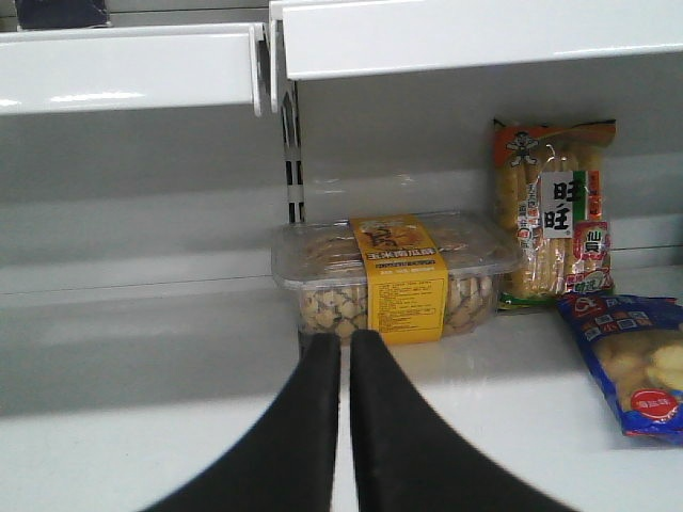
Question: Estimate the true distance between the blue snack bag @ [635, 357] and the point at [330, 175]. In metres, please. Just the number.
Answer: 0.34

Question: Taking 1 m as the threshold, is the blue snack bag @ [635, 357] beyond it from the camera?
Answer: No

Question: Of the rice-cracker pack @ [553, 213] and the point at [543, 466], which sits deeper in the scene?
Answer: rice-cracker pack @ [553, 213]

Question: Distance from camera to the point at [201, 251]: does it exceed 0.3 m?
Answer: Yes

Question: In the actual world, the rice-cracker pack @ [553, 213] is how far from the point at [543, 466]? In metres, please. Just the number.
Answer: 0.28

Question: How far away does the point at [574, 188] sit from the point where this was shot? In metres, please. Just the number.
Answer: 0.55

